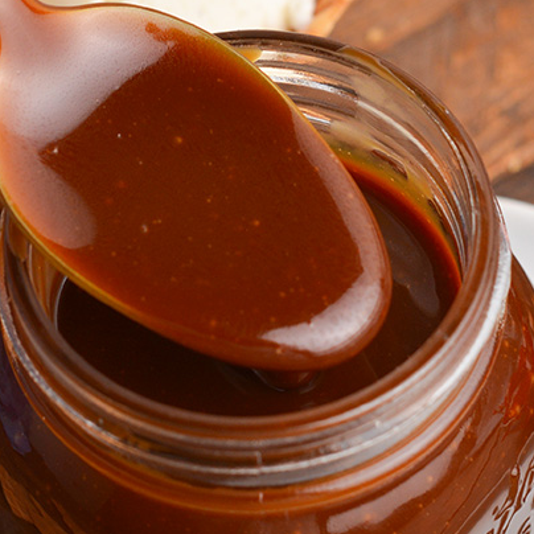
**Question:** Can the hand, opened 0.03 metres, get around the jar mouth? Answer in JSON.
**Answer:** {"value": false}

